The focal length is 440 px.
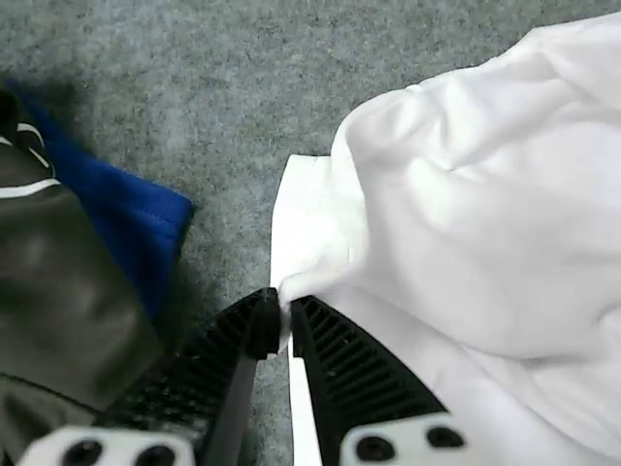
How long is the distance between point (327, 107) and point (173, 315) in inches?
5.09

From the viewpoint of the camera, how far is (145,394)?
0.086m

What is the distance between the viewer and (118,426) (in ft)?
0.253

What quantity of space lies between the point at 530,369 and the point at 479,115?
4.12 inches

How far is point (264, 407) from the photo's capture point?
21.5 centimetres

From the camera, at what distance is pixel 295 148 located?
22.0 cm

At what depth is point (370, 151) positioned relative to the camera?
0.188m

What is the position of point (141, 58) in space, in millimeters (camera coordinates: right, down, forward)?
(-85, -92, 241)

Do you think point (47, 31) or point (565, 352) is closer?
point (565, 352)

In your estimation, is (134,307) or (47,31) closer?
(134,307)

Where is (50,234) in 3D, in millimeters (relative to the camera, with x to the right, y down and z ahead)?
(-97, 2, 174)

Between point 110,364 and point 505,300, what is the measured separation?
155 millimetres

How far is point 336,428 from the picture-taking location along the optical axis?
0.260ft

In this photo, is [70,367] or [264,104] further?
[264,104]

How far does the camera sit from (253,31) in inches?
9.06

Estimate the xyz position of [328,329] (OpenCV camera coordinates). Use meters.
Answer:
(0.008, 0.026, 0.115)

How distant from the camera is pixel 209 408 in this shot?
0.275 feet

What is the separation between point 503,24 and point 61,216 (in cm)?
21.5

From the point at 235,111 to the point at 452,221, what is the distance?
0.398 ft

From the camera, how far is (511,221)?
0.179 meters

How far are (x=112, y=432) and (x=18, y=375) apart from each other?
108mm
